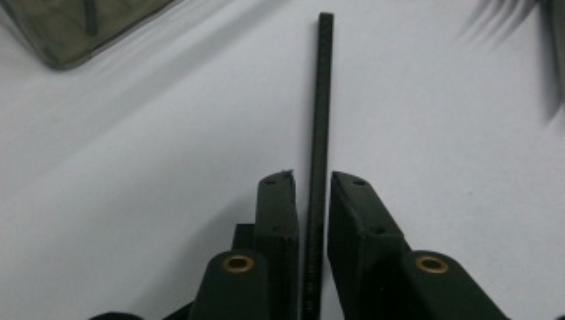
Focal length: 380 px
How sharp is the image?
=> The image is somewhat soft and grainy.
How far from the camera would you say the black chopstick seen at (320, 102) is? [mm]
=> About 141 millimetres.
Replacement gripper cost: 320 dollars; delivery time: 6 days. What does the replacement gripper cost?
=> The replacement gripper costs 320 dollars.
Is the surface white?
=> Yes, the surface is white.
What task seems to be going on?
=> The gripper seems to be lining up to grasp a thin black stick.
